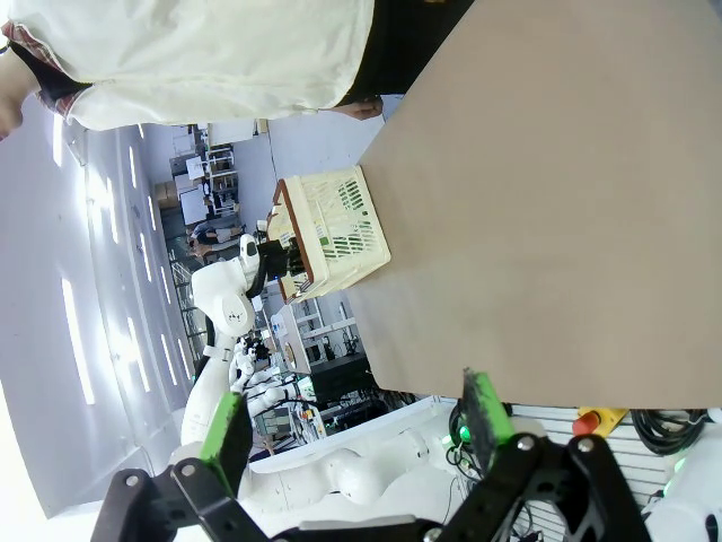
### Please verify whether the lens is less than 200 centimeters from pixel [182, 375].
No

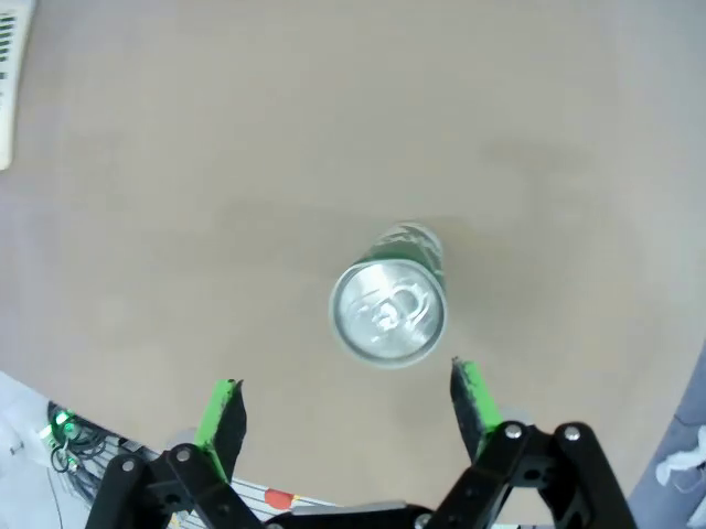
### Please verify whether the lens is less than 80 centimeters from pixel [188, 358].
Yes

